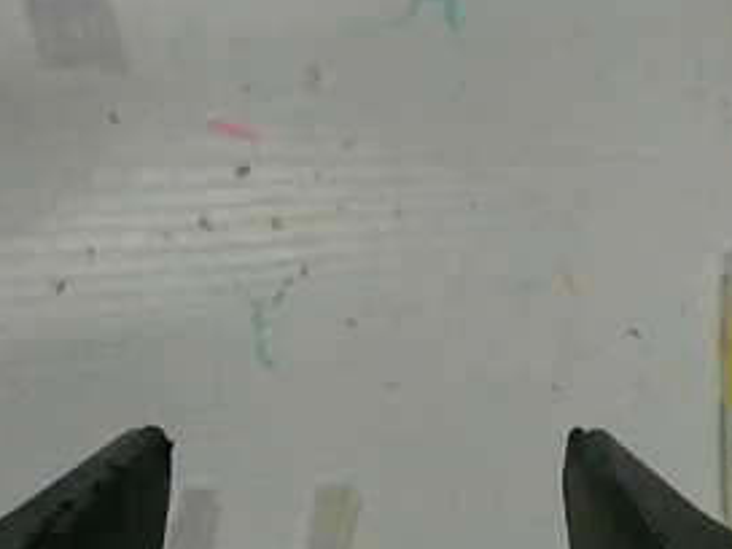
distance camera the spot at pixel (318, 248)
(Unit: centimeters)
Roughly 27.4 centimeters.
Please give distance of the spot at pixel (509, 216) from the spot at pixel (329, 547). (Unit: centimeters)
Close to 10.7 centimeters.
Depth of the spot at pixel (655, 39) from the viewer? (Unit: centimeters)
Roughly 30.1 centimeters.
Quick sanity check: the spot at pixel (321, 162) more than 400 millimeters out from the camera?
no
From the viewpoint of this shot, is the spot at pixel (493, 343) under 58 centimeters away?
yes
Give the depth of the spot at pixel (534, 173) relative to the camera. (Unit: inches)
It's about 11.6 inches away.
